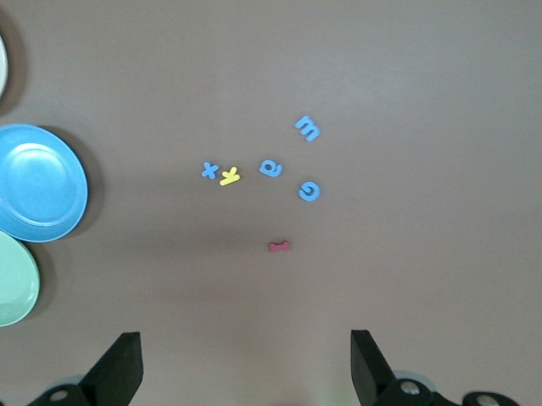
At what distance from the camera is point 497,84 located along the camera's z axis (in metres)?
0.542

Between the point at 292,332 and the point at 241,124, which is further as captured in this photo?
the point at 292,332

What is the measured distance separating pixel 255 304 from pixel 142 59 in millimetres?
453

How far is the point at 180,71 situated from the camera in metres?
0.559

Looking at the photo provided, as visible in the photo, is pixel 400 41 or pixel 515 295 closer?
pixel 400 41

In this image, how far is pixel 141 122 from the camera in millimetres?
579

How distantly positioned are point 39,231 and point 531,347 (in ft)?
2.944

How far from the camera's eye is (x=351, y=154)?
57.5 cm

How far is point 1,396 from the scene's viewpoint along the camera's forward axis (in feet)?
2.321

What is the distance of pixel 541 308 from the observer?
24.30 inches

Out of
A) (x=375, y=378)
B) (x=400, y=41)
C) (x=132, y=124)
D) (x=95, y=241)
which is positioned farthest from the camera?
(x=95, y=241)

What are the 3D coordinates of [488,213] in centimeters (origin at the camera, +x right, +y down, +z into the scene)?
(36.0, 1.8, 58.6)

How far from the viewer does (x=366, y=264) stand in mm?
614

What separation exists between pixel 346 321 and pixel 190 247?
311 mm

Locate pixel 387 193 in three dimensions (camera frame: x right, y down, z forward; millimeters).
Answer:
(191, -16, 586)

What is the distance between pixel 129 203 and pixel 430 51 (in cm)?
54.0

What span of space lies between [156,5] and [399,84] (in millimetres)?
390

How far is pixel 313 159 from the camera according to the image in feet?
1.902

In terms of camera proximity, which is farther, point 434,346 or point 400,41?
point 434,346

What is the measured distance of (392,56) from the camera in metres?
0.541

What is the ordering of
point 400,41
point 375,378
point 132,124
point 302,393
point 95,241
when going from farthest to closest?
point 302,393, point 95,241, point 132,124, point 400,41, point 375,378

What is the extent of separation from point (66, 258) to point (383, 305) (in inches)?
22.70

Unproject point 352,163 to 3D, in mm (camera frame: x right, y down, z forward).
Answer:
(132, -63, 578)
